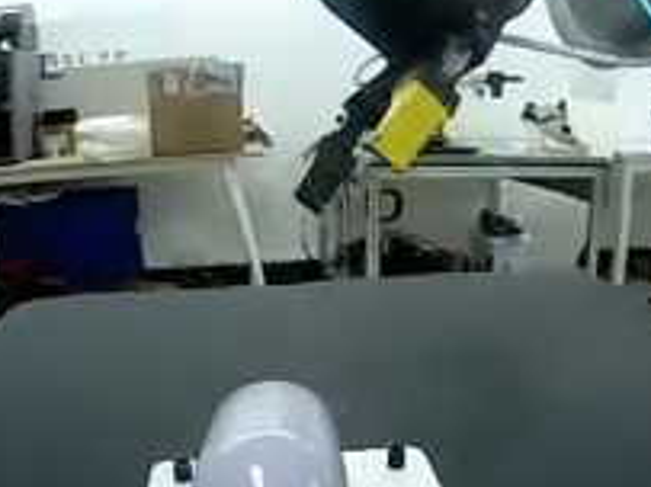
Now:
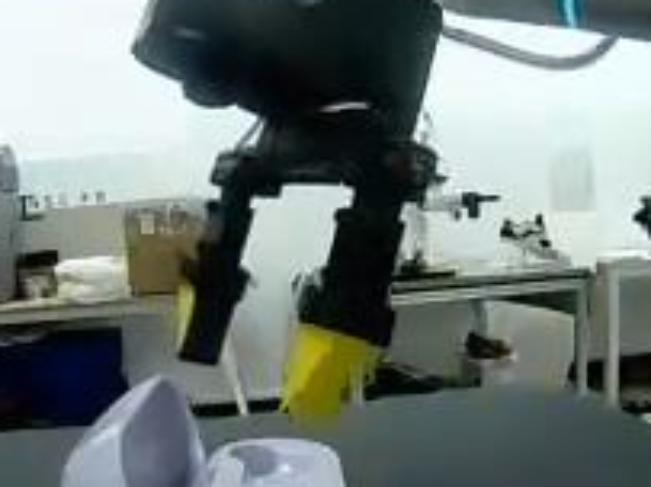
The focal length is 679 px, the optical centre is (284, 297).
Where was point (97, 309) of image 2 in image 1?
[116, 168]
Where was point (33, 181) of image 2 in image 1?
[53, 39]
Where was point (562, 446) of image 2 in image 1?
[611, 337]
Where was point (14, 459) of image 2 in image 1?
[85, 325]
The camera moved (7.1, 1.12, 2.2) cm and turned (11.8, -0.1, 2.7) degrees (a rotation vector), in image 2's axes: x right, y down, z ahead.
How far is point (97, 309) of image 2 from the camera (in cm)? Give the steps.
Match in image 1: (116, 168)
Lens distortion: too large to triangulate
Depth by eye ≈ 249.4 cm
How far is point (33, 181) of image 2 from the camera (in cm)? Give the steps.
Match in image 1: (53, 39)
Lens distortion: too large to triangulate
Depth by eye ≈ 302.7 cm
